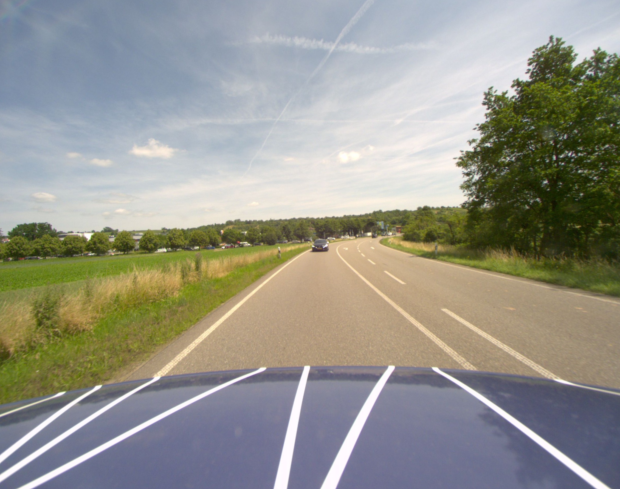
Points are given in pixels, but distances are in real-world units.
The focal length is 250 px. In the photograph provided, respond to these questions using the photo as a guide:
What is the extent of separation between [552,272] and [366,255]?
1269 cm

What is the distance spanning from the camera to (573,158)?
15055 mm

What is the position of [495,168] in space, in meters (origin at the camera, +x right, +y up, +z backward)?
(13.34, 5.44, -18.05)

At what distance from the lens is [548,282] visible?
7.62 metres

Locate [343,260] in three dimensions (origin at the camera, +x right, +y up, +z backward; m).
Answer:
(2.41, -1.14, -17.99)

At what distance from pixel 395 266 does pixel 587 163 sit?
44.3 feet

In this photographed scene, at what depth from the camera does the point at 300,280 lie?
9.89 meters

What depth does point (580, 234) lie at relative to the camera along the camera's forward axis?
1793 centimetres

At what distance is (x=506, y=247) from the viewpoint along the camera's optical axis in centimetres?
2001

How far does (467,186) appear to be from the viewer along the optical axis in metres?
21.5

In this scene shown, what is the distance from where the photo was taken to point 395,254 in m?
22.6

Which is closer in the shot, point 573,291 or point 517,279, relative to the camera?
point 573,291

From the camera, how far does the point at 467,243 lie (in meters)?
31.1

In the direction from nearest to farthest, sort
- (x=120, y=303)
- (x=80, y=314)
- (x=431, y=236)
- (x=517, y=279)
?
(x=80, y=314), (x=120, y=303), (x=517, y=279), (x=431, y=236)

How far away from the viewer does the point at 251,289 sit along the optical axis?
336 inches

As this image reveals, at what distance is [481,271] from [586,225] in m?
10.0

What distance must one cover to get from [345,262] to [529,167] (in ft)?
42.0

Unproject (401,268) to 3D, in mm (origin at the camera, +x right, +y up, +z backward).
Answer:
(4573, -1216, -12598)

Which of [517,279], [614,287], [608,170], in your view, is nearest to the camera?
[614,287]

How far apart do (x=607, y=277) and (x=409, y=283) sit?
18.5 ft

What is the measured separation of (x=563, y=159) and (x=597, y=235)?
5.48 meters

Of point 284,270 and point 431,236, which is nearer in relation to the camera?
point 284,270

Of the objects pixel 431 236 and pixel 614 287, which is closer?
pixel 614 287
